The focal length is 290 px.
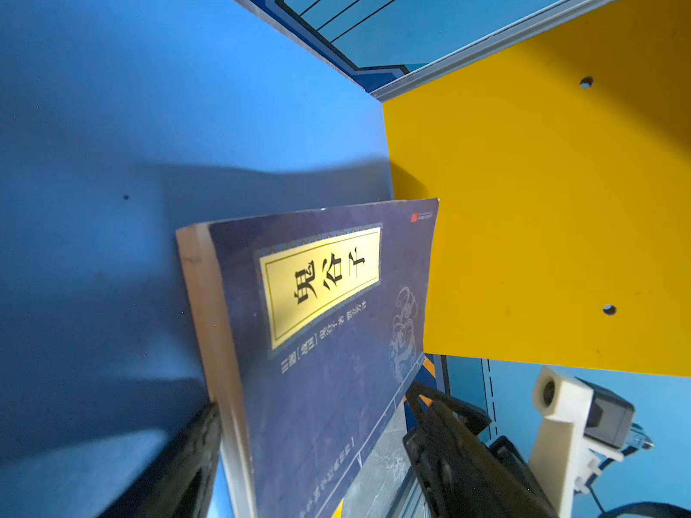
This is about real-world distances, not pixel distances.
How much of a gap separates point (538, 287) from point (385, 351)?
0.377 ft

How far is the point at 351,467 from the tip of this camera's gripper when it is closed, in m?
0.065

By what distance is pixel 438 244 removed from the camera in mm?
235

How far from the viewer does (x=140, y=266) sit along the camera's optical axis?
8.1 cm

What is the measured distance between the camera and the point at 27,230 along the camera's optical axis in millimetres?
61

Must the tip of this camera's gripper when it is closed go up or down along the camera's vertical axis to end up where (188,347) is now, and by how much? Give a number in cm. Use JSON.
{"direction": "up", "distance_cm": 2.2}

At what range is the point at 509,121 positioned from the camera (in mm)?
200

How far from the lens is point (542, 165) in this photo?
195 mm

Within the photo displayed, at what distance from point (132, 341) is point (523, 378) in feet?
2.049

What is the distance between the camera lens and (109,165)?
76 millimetres

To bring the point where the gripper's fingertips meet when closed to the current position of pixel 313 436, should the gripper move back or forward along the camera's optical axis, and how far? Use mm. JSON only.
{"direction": "forward", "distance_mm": 20}

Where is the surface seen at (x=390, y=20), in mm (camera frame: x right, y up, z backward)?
(62, 319, -415)

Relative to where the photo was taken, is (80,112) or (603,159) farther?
(603,159)

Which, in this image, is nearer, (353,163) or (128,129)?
(128,129)

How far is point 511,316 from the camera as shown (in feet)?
0.706

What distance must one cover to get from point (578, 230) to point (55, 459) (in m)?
0.253

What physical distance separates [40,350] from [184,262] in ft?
0.123

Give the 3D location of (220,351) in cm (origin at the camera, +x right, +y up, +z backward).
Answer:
(-3.8, -2.6, -8.5)

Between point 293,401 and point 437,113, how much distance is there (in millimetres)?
209

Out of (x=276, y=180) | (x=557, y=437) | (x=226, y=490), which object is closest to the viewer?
(x=226, y=490)

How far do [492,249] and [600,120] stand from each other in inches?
3.49

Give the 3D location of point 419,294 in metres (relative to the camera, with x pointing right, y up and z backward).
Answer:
(0.053, -0.024, -0.216)

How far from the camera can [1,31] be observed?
59mm

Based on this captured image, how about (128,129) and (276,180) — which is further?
(276,180)

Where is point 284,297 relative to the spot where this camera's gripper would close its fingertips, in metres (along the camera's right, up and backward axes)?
(-0.013, 0.037, -0.004)

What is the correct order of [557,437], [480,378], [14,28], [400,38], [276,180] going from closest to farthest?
[14,28] < [276,180] < [557,437] < [400,38] < [480,378]

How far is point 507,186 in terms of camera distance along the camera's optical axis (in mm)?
206
